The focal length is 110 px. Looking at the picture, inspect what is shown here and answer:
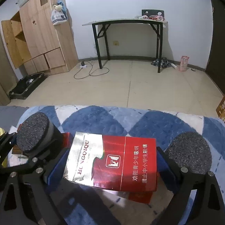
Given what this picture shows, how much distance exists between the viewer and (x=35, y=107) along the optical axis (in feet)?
0.937

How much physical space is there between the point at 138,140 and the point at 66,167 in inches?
3.06

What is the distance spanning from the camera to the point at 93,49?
1589 mm

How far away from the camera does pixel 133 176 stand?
0.271 feet

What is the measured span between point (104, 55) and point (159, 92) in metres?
1.186

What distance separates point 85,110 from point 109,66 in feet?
4.604

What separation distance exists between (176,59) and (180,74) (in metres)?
0.398

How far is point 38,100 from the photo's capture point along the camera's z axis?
116.1 cm

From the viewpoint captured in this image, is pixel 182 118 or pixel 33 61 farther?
pixel 33 61

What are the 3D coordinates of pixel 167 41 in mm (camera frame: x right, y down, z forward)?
(860, -1127, 1226)

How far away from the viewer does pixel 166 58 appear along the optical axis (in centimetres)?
145.1

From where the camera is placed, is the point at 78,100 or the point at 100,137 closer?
the point at 100,137

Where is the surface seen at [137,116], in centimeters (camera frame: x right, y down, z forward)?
(4.9, 0.7, 20.5)

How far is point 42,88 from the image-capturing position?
1.358 m

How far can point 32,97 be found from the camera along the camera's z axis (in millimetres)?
1238

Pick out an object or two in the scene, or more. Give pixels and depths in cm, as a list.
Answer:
- red cigarette pack (119, 162): 9.1 cm

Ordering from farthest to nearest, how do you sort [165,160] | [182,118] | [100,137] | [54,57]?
[54,57] → [182,118] → [100,137] → [165,160]

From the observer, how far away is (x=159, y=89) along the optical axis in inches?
40.27
